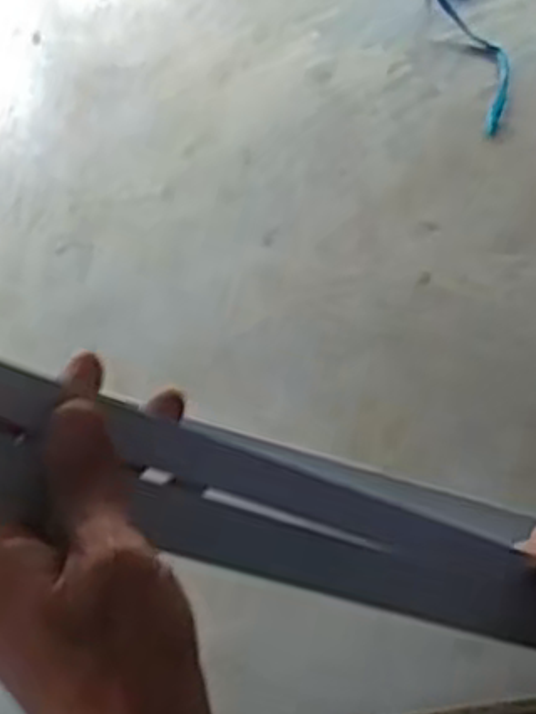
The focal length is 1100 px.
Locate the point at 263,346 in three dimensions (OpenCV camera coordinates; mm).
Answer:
(-3, -8, 817)

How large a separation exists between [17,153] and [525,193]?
43.8cm

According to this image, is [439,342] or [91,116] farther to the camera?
[91,116]

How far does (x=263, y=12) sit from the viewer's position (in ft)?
3.413

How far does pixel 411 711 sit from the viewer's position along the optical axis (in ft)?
2.273

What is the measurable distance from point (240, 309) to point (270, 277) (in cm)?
4.0

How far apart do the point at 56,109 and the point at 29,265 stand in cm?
17.2

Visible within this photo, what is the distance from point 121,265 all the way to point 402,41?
1.193 feet

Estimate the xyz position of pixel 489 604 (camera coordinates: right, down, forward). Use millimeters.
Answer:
(94, 105, 466)

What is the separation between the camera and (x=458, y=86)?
98.9 cm

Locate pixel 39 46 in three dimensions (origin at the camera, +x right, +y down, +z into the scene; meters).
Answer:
(-0.211, -0.289, 1.037)

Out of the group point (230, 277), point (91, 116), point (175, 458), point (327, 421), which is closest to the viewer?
point (175, 458)

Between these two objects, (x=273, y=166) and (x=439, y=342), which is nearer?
(x=439, y=342)

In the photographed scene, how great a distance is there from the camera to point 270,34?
1.027m

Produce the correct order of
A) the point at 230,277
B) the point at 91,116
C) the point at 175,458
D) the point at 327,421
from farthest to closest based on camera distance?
the point at 91,116, the point at 230,277, the point at 327,421, the point at 175,458

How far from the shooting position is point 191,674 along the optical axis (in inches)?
14.45

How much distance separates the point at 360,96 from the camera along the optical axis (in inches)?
38.58

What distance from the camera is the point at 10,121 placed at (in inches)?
38.92

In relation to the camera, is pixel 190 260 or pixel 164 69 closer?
pixel 190 260

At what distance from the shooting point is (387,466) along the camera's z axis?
78.2cm

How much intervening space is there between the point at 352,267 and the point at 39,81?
351mm

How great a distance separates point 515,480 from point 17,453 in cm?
48.8

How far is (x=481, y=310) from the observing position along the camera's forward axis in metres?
0.846
